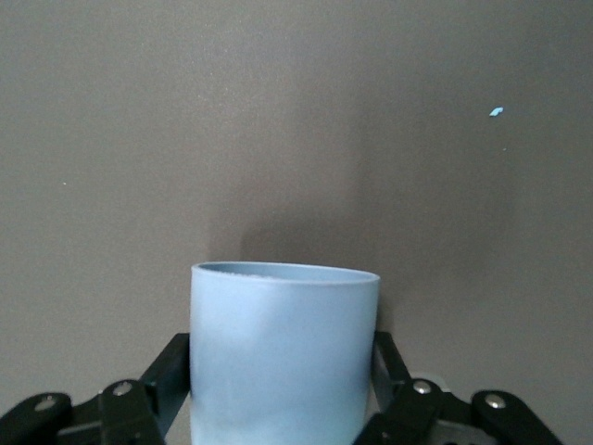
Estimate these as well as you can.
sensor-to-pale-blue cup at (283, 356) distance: 107 millimetres
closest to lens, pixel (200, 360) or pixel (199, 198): Pixel (200, 360)
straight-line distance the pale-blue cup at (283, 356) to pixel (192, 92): 152 millimetres
